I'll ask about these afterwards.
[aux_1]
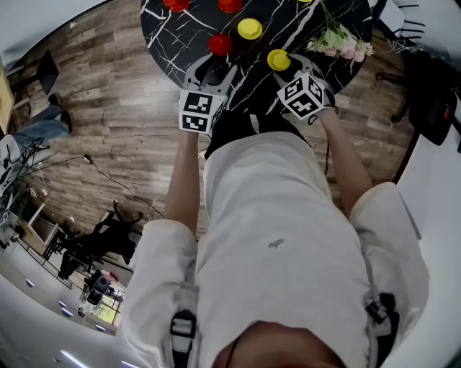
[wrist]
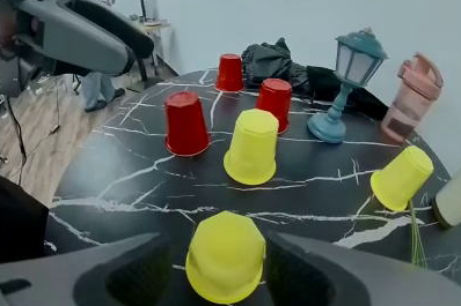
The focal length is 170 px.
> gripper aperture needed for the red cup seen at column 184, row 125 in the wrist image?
2.2 inches
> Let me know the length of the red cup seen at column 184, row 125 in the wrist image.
3.8 inches
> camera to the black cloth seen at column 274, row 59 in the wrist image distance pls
16.1 inches
